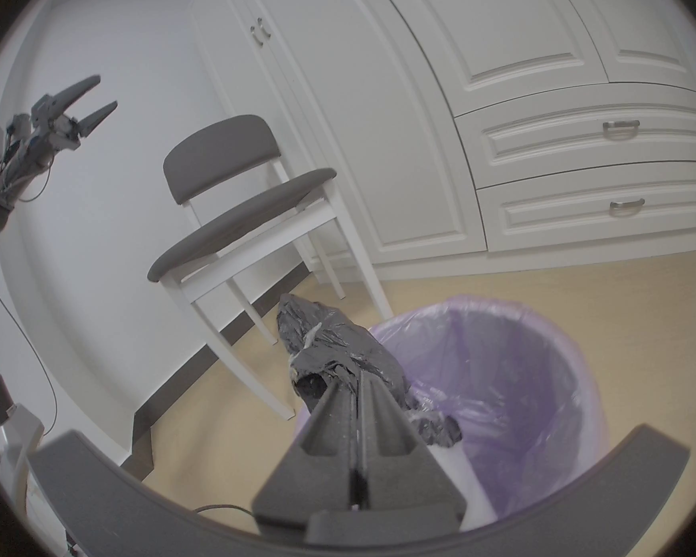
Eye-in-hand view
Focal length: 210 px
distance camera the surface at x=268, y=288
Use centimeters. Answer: 108.4
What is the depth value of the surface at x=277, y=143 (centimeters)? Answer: 66.9
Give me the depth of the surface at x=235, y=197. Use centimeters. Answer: 93.6
